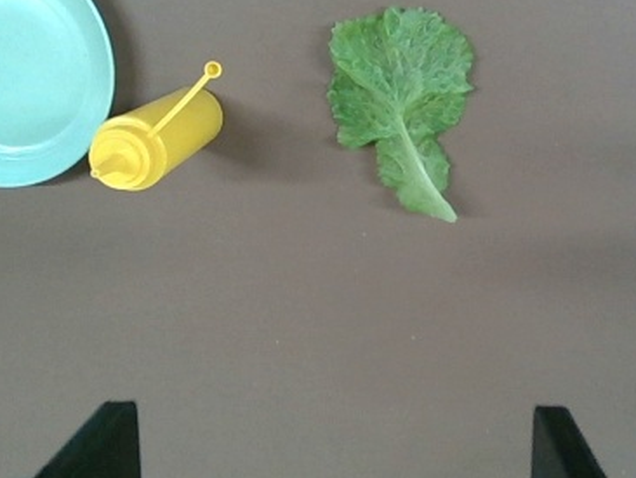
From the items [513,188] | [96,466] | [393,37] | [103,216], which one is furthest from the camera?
[103,216]

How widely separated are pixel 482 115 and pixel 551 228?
0.113 metres

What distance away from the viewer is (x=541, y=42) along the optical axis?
49.6cm

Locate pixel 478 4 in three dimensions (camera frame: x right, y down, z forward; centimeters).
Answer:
(12.3, -18.0, 49.2)

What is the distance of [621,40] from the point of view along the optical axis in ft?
1.599

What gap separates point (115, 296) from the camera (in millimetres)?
619

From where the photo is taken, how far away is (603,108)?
507mm

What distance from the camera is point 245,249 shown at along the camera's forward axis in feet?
1.928

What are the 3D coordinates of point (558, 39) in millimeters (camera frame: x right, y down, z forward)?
(186, -154, 493)

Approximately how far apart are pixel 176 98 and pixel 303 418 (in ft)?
1.057

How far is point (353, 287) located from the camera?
0.588 m

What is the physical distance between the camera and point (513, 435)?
620 mm

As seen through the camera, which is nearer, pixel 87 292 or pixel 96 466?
pixel 96 466

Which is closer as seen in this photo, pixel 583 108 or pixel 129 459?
pixel 129 459

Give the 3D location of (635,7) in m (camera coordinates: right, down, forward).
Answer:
(0.242, -0.176, 0.478)

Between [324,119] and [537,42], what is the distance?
17.9cm

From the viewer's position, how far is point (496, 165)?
535mm

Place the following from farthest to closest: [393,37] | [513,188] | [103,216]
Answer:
1. [103,216]
2. [513,188]
3. [393,37]

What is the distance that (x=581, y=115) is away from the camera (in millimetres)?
511

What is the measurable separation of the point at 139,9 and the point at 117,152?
17.4 centimetres

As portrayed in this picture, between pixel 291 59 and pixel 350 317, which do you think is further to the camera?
pixel 350 317

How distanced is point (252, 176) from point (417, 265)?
158 millimetres

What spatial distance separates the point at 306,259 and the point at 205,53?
190 mm
